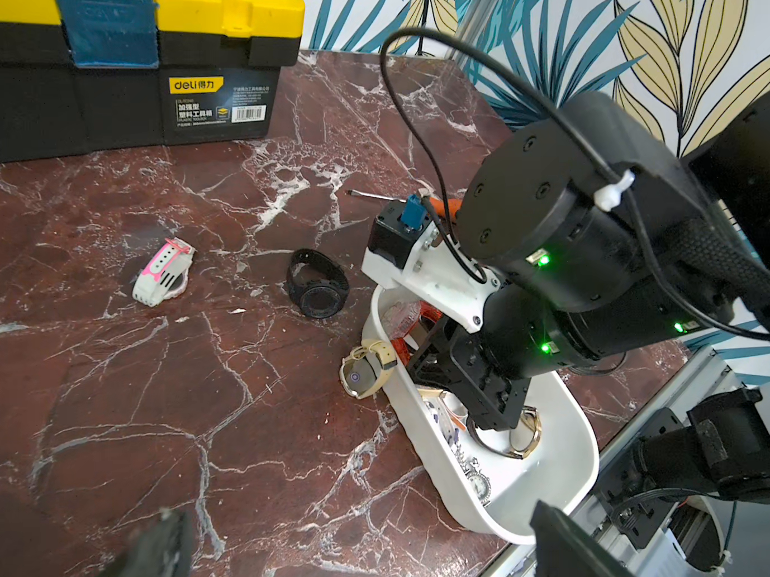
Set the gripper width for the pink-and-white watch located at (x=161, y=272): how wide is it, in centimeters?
I'd put it at 3.9 centimeters.
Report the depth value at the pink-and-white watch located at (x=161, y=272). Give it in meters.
Close to 0.317 meters.
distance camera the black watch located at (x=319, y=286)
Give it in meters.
It's 0.359 meters away.
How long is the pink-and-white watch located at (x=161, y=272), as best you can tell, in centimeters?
I'd say 6.3 centimeters.
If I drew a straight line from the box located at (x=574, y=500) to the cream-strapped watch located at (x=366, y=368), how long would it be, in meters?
Roughly 0.208 meters in a straight line.
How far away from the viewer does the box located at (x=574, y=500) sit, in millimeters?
Roughly 322 millimeters.
